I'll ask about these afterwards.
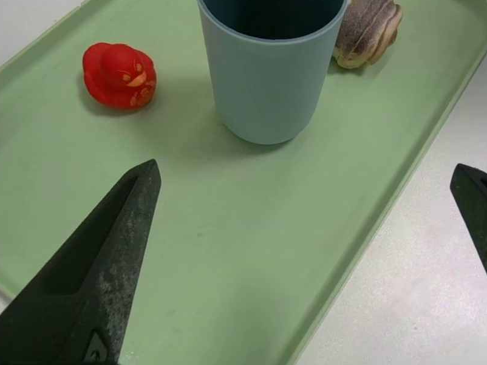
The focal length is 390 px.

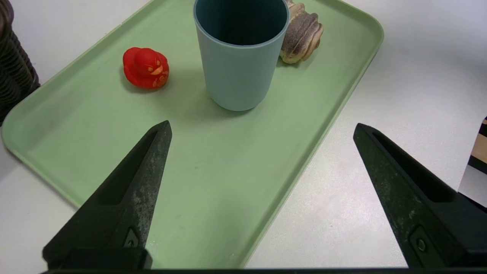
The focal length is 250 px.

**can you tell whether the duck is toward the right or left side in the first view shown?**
left

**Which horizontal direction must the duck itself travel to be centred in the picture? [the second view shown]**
right

